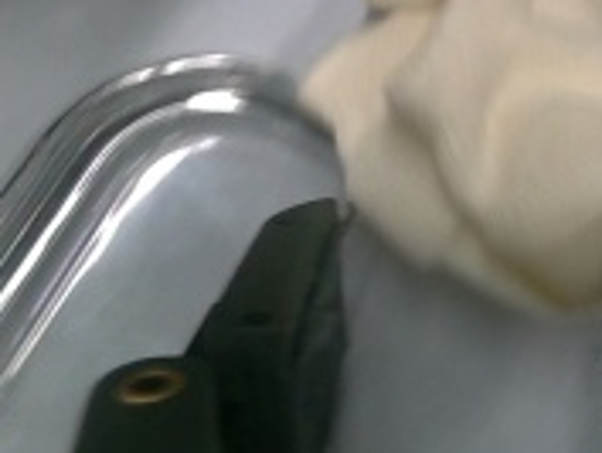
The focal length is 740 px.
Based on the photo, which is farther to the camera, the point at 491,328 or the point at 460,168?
the point at 491,328

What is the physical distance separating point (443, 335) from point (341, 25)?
0.198 feet

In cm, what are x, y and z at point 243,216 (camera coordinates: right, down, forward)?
(-0.9, -0.2, 12.3)

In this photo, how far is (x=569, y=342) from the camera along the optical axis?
0.395ft

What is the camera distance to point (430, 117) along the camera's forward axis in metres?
0.090

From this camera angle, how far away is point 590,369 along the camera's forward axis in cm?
11.9

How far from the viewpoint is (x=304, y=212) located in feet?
0.308

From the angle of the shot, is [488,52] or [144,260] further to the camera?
[144,260]

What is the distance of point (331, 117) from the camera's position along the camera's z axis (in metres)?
0.102

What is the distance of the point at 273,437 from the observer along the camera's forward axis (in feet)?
0.220

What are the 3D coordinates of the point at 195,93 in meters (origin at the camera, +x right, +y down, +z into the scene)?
(-0.017, -0.022, 0.129)

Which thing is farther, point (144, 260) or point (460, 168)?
point (144, 260)

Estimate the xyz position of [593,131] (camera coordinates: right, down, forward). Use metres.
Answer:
(0.037, -0.012, 0.088)

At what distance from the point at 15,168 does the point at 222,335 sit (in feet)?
0.219

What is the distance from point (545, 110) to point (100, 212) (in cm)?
7.0

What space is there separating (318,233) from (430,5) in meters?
0.039

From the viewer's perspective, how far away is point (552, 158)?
0.088 meters

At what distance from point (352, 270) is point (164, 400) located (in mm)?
58

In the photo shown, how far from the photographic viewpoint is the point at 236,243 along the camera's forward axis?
0.121 meters

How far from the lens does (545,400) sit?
4.61 inches

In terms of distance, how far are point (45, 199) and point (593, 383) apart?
93mm
